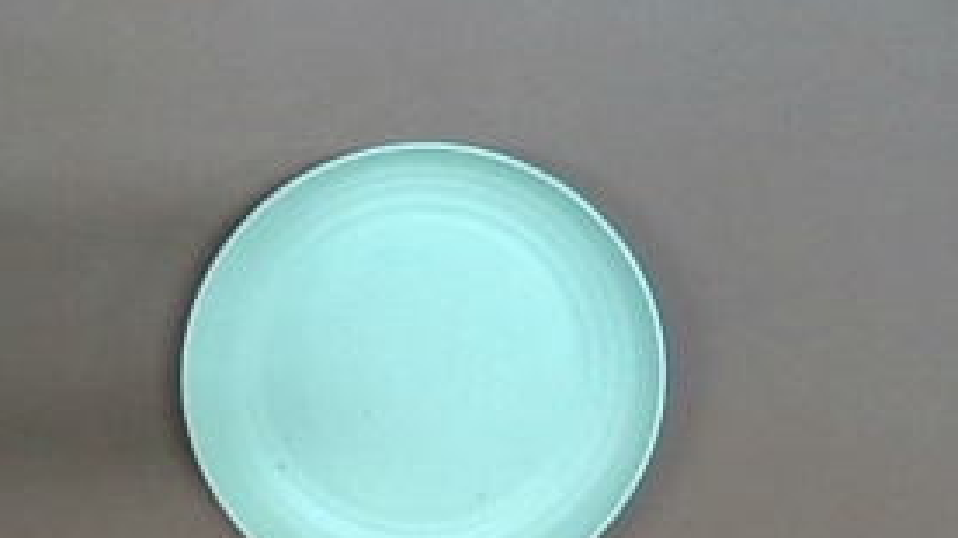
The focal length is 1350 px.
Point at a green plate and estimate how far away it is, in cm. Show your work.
Position in the image: (425, 376)
Opposite edges: (182, 376), (664, 376)
Apparent size = 664 - 182 = 482 px
Real size ≈ 22.4 cm
Distance = focal length × real size / apparent size = 1350 × 22.4 / 482 = 62.7 cm
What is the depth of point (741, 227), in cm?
63.1
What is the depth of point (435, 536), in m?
0.653
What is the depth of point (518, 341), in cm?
63.6
